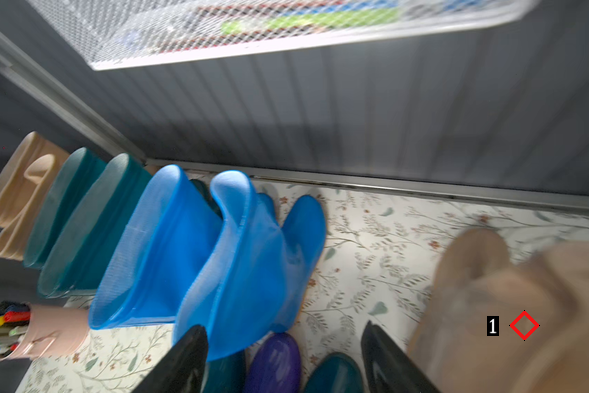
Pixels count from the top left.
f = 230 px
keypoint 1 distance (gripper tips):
0.16 metres
